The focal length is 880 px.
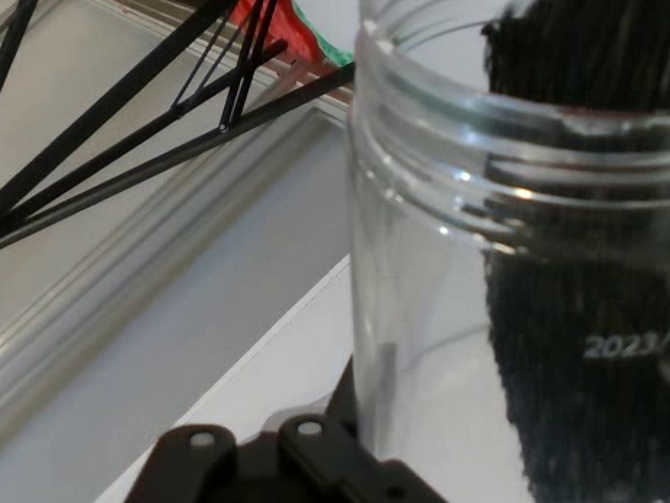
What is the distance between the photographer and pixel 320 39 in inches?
39.75

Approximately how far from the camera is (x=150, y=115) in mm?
1540

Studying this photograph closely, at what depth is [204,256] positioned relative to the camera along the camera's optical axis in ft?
3.582

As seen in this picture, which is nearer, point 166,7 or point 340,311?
point 340,311

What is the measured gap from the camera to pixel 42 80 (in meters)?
2.142

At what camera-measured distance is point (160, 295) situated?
1084 mm

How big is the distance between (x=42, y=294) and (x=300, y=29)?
45.1 cm

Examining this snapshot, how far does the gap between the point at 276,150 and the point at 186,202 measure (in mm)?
135

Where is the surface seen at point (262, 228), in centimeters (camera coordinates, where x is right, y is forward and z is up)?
(-8.8, 106.6, 2.7)

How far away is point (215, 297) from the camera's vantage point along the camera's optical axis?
102.2cm

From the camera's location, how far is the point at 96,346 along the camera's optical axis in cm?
107.8

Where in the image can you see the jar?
(563, 259)

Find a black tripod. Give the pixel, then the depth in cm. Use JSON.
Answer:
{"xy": [85, 128], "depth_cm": 89.2}

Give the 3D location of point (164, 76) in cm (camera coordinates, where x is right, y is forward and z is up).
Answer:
(-31.3, 161.4, 32.4)

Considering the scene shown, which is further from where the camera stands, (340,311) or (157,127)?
(157,127)

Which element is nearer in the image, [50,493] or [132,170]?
[132,170]

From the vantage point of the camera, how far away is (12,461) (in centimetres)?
102.8

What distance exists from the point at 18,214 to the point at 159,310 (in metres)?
0.236

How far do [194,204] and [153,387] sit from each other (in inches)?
9.73
